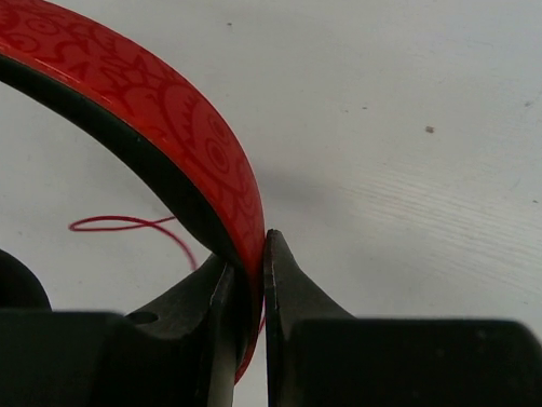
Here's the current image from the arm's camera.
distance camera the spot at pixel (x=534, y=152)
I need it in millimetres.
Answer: It's roughly 317 mm from the lens.
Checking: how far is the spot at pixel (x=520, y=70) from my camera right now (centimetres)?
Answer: 32.3 cm or so.
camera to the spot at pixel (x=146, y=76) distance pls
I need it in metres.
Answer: It's roughly 0.096 m from the lens.
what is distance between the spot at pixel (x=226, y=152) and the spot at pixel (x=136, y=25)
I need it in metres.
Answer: Looks like 0.383 m.
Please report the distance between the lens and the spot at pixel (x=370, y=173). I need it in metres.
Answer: Somewhere near 0.352 m.
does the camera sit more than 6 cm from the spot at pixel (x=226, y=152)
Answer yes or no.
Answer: Yes.
